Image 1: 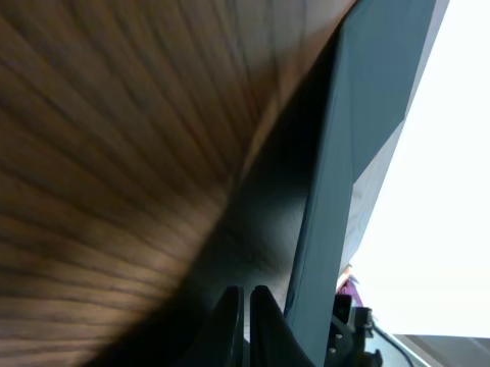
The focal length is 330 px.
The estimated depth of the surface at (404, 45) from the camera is 0.203 metres.
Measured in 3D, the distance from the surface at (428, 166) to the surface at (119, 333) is 0.387 metres.
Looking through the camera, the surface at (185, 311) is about 0.169 metres away.
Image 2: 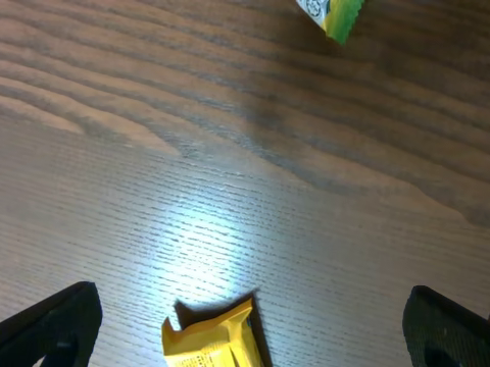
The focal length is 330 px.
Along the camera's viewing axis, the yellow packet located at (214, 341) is 0.185 metres out.
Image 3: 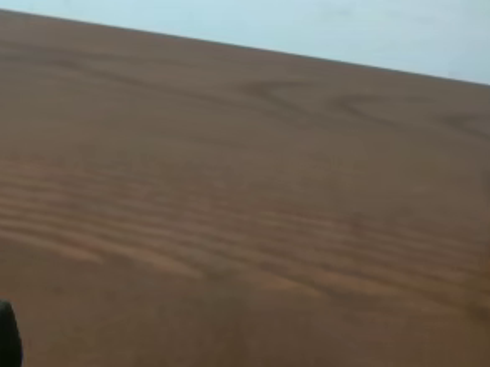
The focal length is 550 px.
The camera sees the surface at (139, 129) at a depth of 0.450 metres.
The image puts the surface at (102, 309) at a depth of 0.305 metres.
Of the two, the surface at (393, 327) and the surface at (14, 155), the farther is the surface at (14, 155).
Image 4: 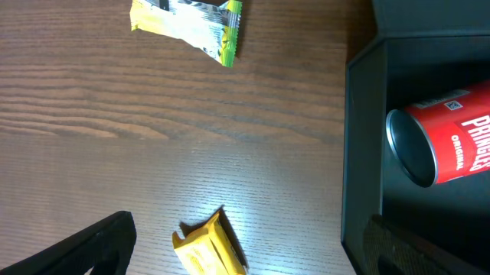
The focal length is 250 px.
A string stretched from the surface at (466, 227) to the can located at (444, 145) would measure 0.128 metres.
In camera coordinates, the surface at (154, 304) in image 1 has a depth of 0.137 metres.
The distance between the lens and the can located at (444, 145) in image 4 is 0.171 metres.
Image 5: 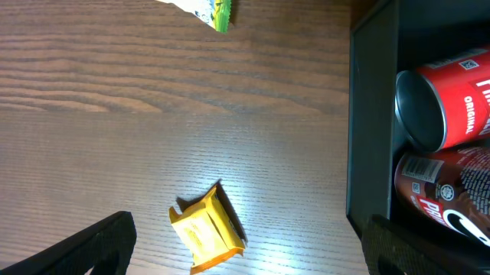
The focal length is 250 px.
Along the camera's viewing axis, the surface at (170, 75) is 0.251 metres out.
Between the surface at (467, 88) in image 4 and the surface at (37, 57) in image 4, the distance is 0.425 metres.
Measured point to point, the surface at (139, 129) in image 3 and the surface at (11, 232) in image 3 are 0.144 metres apart.
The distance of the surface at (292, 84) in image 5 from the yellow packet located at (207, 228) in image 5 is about 0.163 metres.
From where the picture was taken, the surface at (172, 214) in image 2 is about 0.199 metres away.
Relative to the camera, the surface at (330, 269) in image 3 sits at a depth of 0.347 metres.
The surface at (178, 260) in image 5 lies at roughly 0.282 metres from the camera.
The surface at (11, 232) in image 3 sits 0.341 metres from the camera.
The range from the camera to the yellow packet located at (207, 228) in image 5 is 0.242 metres.
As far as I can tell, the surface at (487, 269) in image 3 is 0.362 metres from the camera.
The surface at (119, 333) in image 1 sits 0.129 metres from the camera.
